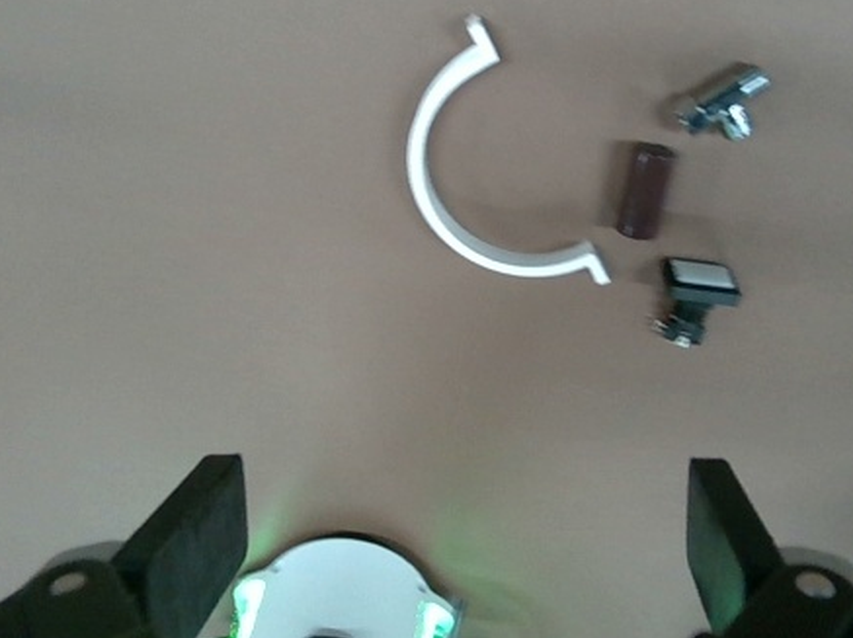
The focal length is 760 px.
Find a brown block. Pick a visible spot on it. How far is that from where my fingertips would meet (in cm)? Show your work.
Where the fingertips would meet: at (466, 501), depth ≈ 16.4 cm
Brown block: at (641, 188), depth ≈ 50.1 cm
Forward = object depth - fingertip depth = 50.1 - 16.4 = 33.7 cm
Right of the fingertips ≈ 9.5 cm
Down from the fingertips ≈ -8.0 cm
Total distance = √(forward² + right² + down²) = √(33.7² + 9.5² + (-8.0)²) = 35.9 cm
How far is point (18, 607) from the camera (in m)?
0.10
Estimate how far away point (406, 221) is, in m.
0.53
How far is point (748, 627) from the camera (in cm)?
9.5
